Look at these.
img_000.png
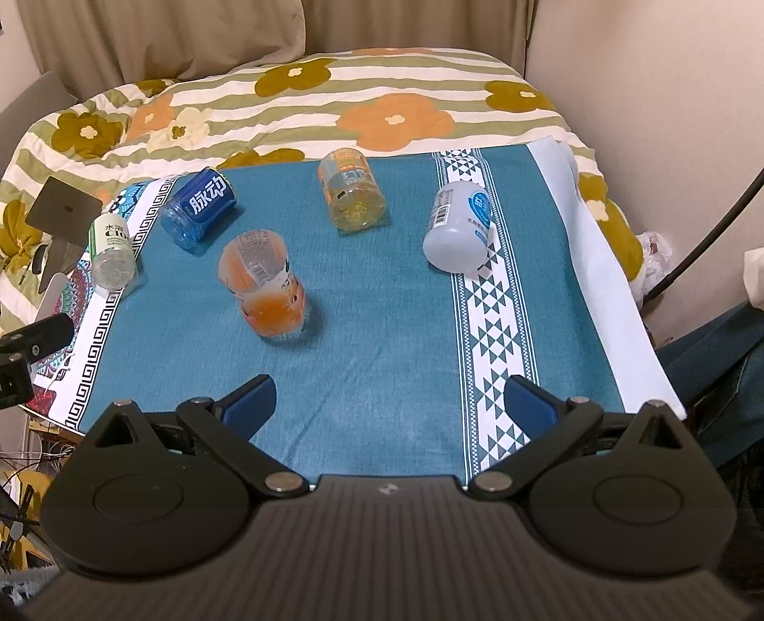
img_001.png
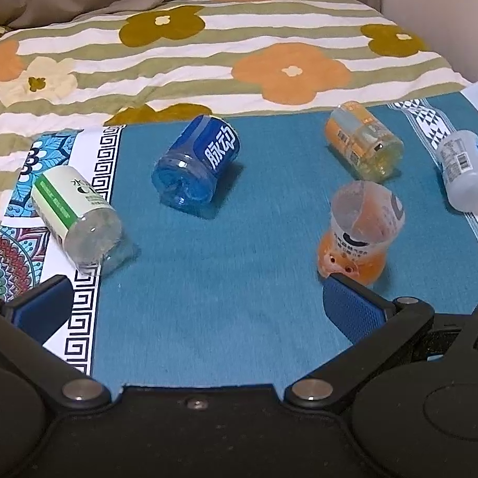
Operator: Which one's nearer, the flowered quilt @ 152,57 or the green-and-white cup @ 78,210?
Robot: green-and-white cup
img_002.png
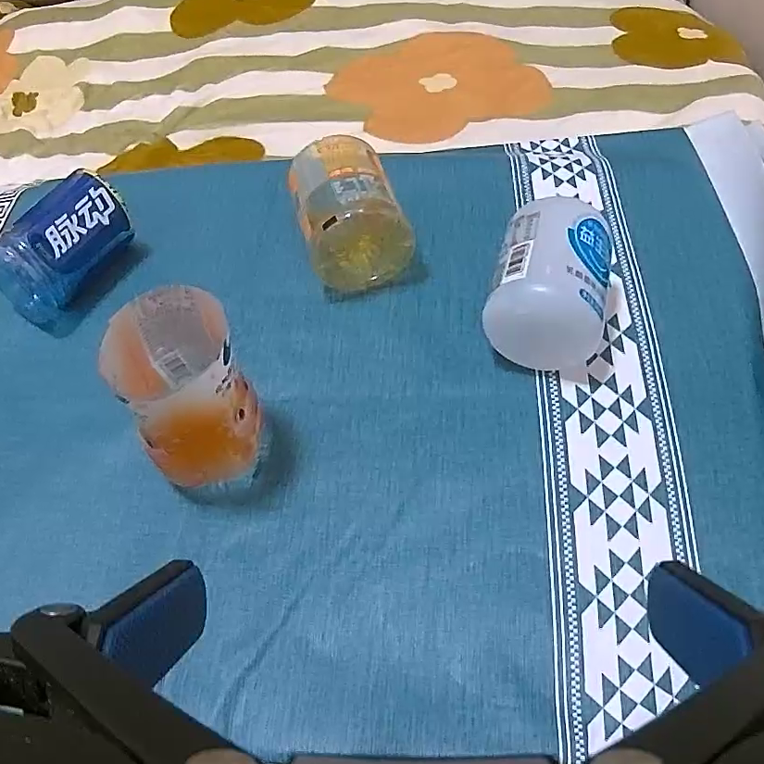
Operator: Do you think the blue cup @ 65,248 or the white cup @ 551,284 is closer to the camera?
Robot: white cup
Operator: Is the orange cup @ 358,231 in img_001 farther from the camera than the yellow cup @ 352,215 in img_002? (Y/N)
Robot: N
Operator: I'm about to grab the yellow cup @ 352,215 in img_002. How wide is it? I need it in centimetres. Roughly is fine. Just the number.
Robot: 5
